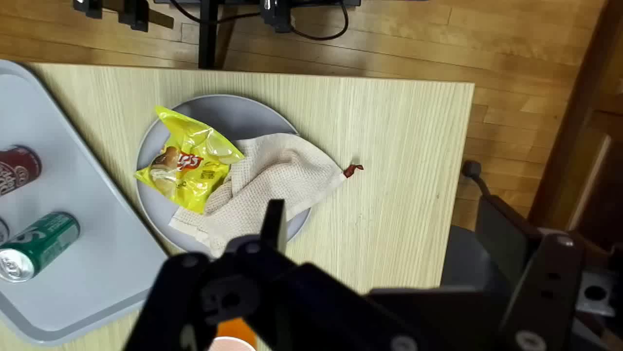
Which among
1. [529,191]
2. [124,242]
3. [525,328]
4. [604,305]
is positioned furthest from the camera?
[529,191]

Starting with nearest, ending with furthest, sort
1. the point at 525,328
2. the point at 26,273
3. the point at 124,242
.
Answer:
the point at 525,328 < the point at 26,273 < the point at 124,242

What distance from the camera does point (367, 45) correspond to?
1.283 metres

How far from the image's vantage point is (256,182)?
486mm

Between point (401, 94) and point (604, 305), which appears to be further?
point (401, 94)

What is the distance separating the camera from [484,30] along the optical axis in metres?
1.282

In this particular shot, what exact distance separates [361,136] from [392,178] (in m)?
0.081

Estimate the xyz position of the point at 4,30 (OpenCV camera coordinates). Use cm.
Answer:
(-98.8, -46.3, 114.0)

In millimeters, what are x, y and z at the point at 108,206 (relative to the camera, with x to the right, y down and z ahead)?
(-314, 47, 546)

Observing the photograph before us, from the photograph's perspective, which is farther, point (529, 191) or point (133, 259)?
point (529, 191)

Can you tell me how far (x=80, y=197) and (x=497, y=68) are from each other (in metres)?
1.369

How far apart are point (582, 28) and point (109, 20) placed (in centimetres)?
163.2

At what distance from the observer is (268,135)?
0.490m

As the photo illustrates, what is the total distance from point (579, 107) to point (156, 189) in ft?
5.013

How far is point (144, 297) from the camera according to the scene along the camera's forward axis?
0.592 m

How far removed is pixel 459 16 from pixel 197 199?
1183 millimetres

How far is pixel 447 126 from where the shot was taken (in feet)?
1.717

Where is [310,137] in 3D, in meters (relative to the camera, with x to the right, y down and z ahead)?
(-0.005, -0.056, 0.521)

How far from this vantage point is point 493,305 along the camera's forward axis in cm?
9.2

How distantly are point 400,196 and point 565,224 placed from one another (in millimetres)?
1210

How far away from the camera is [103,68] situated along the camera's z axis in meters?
0.483

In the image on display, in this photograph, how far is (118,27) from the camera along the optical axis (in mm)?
1146
